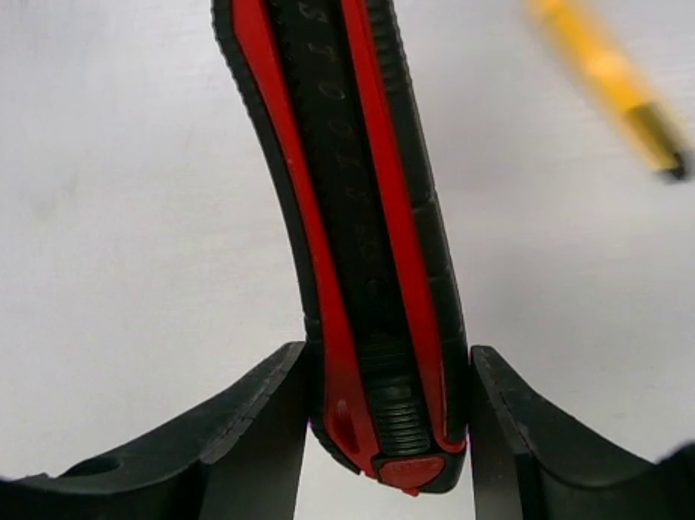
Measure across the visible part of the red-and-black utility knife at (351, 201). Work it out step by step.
Physical size ≈ 2.9 cm
Opposite edges: (284, 217), (432, 182)
Size in the image = sqrt((432 - 284)^2 + (217 - 182)^2) = 152 px
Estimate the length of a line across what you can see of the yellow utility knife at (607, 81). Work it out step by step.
Physical size ≈ 1.6 cm
Opposite edges: (595, 92), (629, 65)
Size in the image = sqrt((629 - 595)^2 + (92 - 65)^2) = 43 px
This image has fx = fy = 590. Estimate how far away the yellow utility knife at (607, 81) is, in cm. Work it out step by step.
Depth = focal length * physical size / size in the image = 590 * 1.6 / 43 = 22.0 cm
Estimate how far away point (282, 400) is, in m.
0.116
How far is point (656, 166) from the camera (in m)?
0.235
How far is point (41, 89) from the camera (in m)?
0.227
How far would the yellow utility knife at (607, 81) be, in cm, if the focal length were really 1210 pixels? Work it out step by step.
Depth = focal length * physical size / size in the image = 1210 * 1.6 / 43 = 45.0 cm
